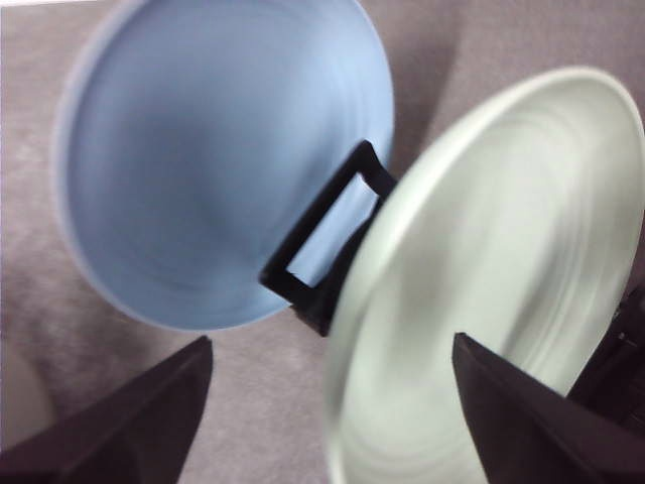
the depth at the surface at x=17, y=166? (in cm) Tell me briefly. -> I'd say 46.4 centimetres.
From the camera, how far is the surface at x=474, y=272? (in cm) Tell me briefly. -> It's 20.2 centimetres away.
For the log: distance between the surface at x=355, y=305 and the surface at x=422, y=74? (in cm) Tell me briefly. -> I get 29.2 centimetres.
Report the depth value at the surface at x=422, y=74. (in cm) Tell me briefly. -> I'd estimate 36.7 centimetres.
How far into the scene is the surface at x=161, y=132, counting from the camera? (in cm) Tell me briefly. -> It's about 22.4 centimetres away.
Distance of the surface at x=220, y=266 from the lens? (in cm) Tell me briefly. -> 27.6 centimetres or so.
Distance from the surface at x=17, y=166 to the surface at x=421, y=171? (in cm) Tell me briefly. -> approx 48.5 centimetres
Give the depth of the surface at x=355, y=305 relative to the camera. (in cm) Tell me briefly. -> 12.7 centimetres.
